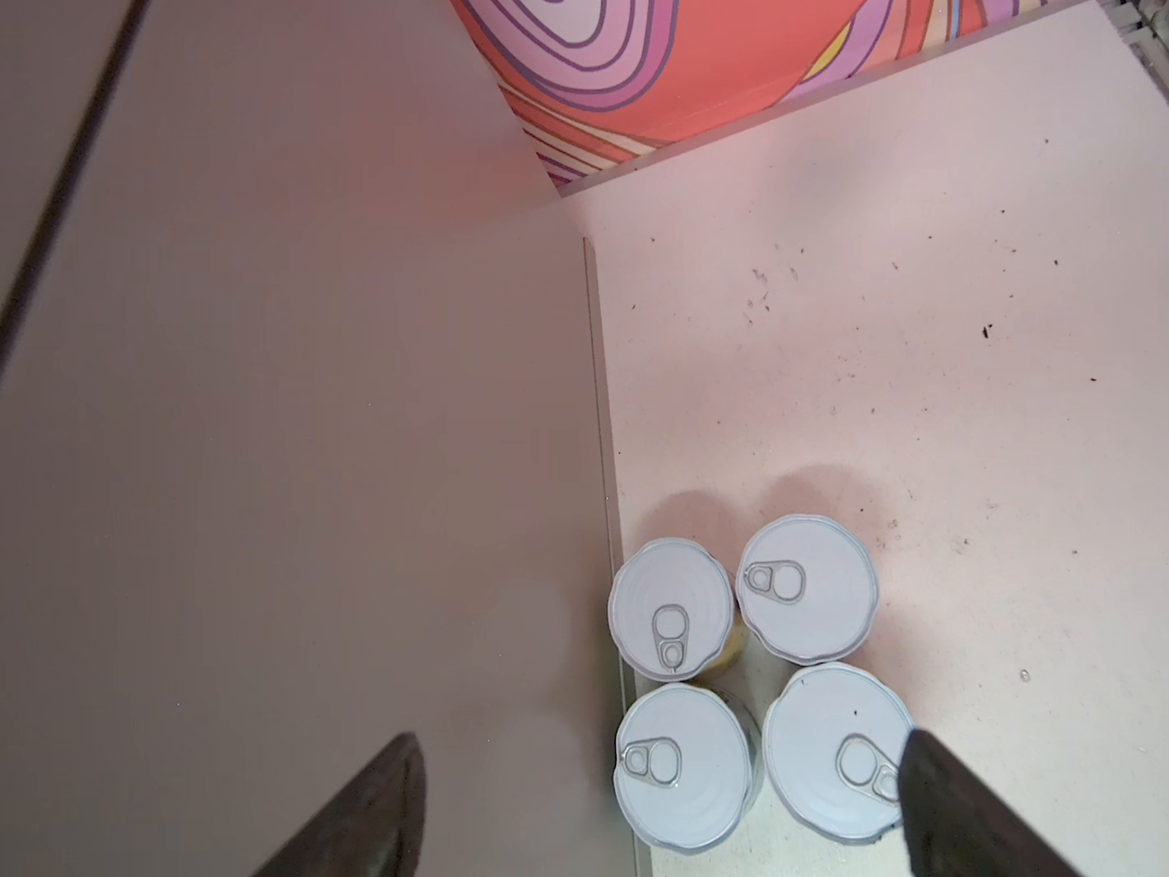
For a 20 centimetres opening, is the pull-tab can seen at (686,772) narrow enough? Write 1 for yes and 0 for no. 1
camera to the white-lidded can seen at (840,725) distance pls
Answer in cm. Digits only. 27.3
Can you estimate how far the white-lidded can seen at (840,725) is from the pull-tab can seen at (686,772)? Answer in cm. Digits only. 8.2
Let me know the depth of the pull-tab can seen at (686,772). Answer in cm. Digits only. 28.7
